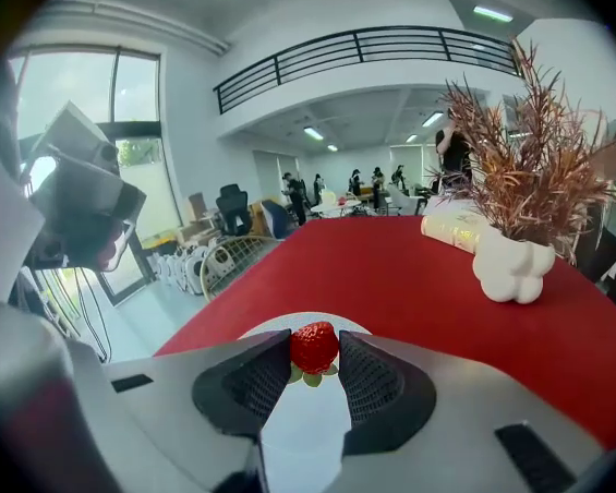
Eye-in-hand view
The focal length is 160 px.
Operator: In the actual world, the red strawberry at 313,346 is how far from the cream roll at 453,230? Round it.
Robot: approx. 34 cm
Operator: what depth is the red strawberry at 313,346 at
Round it.
Robot: approx. 10 cm
Operator: What's the range from the camera to the cream roll at 453,230? Round it.
Robot: approx. 26 cm
